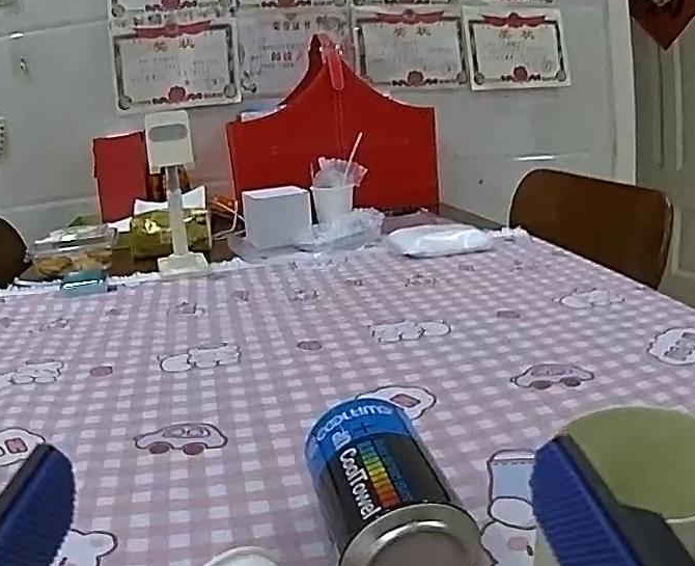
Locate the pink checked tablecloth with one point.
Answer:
(254,350)

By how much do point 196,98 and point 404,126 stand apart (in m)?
0.464

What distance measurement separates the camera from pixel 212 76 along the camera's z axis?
1342 millimetres

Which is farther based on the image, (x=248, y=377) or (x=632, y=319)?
(x=632, y=319)

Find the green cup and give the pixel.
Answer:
(673, 515)

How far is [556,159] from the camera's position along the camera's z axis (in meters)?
1.581

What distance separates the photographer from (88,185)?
1.336 metres

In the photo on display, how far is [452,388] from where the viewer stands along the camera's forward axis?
50.8 cm

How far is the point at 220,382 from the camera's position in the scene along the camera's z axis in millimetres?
543

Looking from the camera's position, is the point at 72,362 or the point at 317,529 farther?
the point at 72,362

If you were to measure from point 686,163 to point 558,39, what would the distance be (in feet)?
3.527

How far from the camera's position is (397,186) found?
4.224 feet

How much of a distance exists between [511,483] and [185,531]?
0.649 ft

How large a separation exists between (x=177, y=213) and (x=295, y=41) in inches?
25.40

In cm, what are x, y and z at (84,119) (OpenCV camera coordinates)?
(-57.7, -36.1, 129.8)

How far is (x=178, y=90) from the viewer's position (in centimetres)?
133.3

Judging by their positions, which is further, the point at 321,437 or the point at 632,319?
the point at 632,319

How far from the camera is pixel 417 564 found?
0.259 meters

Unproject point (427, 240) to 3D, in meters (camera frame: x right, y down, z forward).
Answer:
(0.116, -0.061, 0.913)
